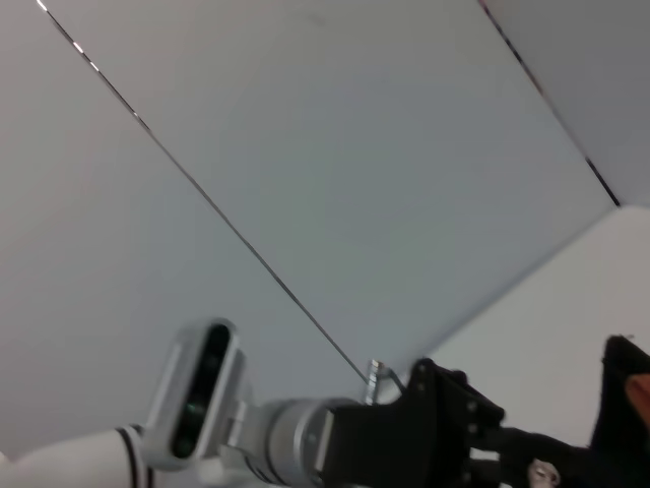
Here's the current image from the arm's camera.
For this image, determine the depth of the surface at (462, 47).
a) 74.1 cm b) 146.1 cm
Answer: a
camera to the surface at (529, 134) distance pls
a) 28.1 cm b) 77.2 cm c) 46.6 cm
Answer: b
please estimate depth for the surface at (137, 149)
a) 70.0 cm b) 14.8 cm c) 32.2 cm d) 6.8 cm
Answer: a
